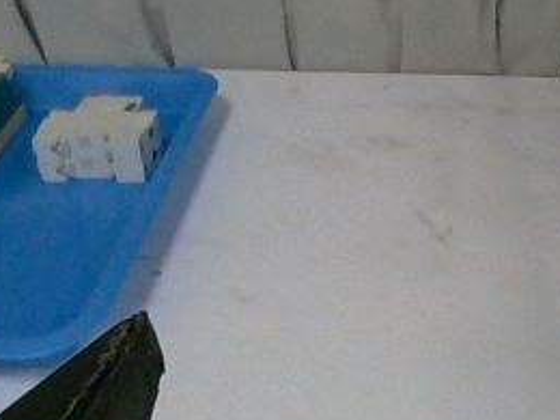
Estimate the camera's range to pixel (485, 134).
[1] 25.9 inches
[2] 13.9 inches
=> [1] 25.9 inches
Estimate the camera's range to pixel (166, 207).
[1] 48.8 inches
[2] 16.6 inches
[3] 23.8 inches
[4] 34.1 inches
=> [3] 23.8 inches
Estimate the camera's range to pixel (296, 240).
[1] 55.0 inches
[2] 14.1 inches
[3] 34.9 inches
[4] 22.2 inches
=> [4] 22.2 inches
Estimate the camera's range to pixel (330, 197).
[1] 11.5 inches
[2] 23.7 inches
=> [2] 23.7 inches
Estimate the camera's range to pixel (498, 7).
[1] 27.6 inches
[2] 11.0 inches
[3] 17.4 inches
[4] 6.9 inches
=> [1] 27.6 inches
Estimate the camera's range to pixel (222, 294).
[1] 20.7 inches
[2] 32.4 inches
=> [1] 20.7 inches
